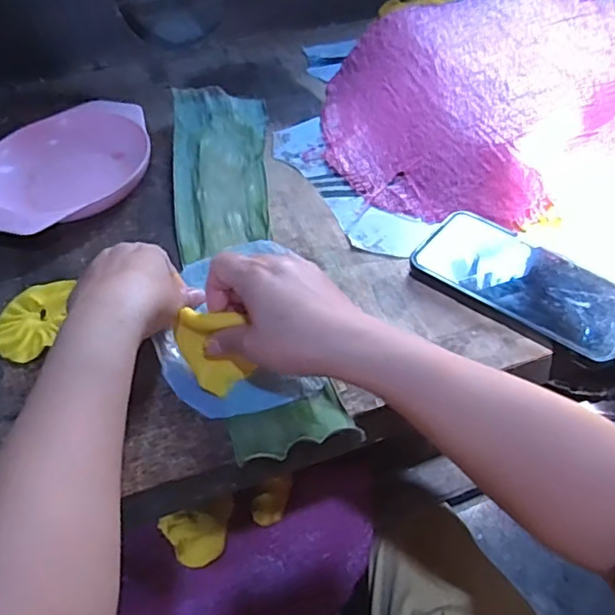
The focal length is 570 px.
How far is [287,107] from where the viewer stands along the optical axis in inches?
24.51

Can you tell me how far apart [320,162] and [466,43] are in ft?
0.677

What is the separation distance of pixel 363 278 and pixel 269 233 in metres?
0.094

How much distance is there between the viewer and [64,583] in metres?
0.253

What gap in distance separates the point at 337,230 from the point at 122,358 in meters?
0.232

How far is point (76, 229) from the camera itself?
52.3 cm

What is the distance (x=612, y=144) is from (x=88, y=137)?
0.479 m

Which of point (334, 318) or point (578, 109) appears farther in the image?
point (578, 109)

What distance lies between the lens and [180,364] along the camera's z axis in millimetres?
417

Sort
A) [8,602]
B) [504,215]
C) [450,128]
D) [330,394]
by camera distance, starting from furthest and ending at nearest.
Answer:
1. [450,128]
2. [504,215]
3. [330,394]
4. [8,602]

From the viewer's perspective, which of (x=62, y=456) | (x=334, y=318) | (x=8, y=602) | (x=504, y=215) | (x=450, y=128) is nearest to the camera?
(x=8, y=602)

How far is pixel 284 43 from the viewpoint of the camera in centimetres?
71.4

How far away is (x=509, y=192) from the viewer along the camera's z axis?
0.462 meters

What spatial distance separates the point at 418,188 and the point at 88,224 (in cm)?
29.4

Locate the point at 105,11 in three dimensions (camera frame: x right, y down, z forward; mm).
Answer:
(-220, -330, 674)

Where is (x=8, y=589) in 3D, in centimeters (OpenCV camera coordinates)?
(-11.7, 11.3, 24.1)

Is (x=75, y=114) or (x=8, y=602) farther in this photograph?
(x=75, y=114)

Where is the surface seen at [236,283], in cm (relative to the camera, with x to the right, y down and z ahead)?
(-4.1, -1.5, 36.1)

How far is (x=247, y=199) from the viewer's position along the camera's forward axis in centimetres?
52.9

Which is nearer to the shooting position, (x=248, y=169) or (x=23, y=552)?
(x=23, y=552)

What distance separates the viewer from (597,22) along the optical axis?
59.4 cm

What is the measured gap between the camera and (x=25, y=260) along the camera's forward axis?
0.508 m

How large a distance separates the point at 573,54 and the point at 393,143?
0.209 m
